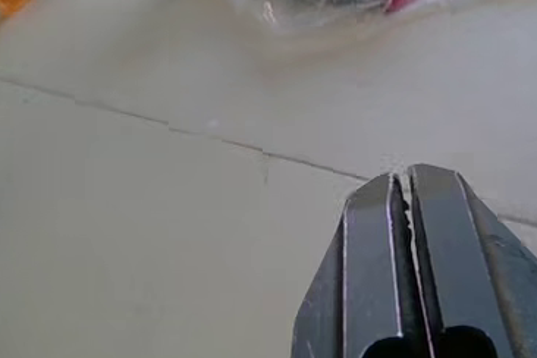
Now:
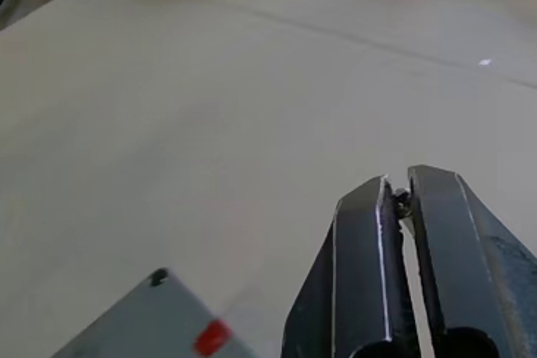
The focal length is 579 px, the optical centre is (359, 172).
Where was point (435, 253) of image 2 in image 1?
on the gripper
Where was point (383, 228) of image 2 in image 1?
on the gripper
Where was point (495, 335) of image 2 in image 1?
on the gripper
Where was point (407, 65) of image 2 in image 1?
[125, 138]
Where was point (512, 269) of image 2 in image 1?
on the gripper
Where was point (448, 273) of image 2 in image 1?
on the gripper
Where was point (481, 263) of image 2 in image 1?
on the gripper
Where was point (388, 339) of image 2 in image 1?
on the gripper
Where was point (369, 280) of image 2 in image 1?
on the gripper
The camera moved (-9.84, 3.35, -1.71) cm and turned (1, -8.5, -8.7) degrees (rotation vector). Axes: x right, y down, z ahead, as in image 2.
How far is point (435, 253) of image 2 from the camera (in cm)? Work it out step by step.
Same point in image 1: it moves with the camera, so can't triangulate
Depth ~ 7.1 cm
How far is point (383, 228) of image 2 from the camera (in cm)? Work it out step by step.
Same point in image 1: it moves with the camera, so can't triangulate
Depth ~ 8.0 cm
